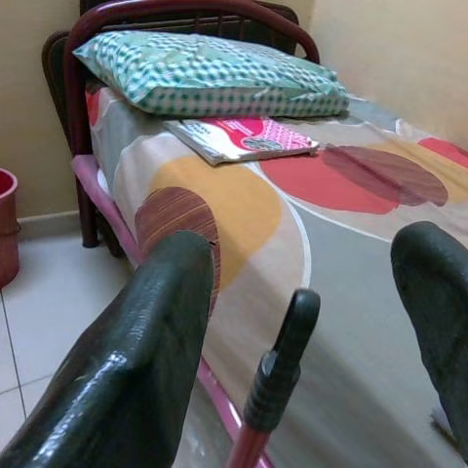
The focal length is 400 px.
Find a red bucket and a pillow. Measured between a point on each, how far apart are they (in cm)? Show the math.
Red bucket: pixel (4, 260), depth ≈ 106.8 cm
Pillow: pixel (181, 75), depth ≈ 80.7 cm
Gap in the image plane ≈ 67.9 cm
Depth gap = 106.8 - 80.7 = 26.1 cm
Straight-line distance = √(gap in the image plane² + depth gap²) = √(67.9² + 26.1²) = 72.7 cm
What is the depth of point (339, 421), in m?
0.417
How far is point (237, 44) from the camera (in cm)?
103.4
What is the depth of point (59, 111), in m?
1.112
